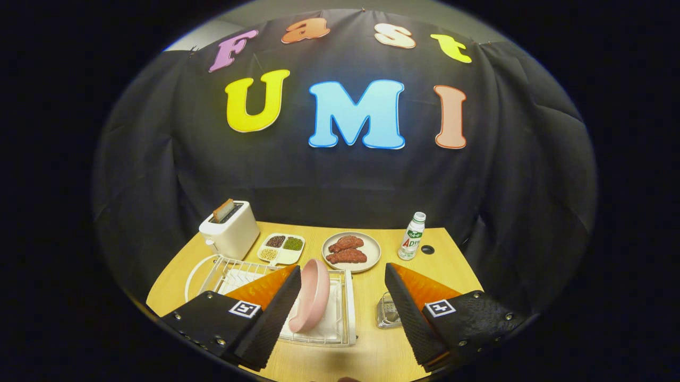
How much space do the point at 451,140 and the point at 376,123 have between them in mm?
303

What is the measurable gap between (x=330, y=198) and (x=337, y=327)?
0.53 meters

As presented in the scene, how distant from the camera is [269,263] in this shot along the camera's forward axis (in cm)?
49.8

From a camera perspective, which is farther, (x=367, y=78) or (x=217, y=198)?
(x=217, y=198)

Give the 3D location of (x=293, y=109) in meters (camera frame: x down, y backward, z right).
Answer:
(-0.373, -0.542, -0.191)

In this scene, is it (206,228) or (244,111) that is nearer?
(206,228)

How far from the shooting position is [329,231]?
70.3 cm

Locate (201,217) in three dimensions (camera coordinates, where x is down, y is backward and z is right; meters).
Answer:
(0.133, -0.773, -0.862)

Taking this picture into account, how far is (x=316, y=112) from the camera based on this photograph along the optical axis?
0.55m

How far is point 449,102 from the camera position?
0.47m

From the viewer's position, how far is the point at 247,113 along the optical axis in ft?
1.77

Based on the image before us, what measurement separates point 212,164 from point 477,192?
1.27 m

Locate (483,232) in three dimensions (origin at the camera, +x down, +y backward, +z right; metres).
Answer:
(0.203, -0.674, 0.714)

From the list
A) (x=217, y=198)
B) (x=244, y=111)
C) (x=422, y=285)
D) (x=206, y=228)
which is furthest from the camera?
(x=217, y=198)

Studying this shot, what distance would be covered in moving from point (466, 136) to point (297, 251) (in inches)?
32.24

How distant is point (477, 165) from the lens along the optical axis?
0.60 m

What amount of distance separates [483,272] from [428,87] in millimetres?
1010

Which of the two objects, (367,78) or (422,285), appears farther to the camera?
(367,78)

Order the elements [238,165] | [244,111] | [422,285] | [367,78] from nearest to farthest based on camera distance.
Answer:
[422,285] < [367,78] < [244,111] < [238,165]

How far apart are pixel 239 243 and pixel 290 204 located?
29.3 cm

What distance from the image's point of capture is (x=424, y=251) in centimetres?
57.0

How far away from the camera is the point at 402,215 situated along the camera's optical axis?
2.298 ft

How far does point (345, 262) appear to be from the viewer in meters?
0.52
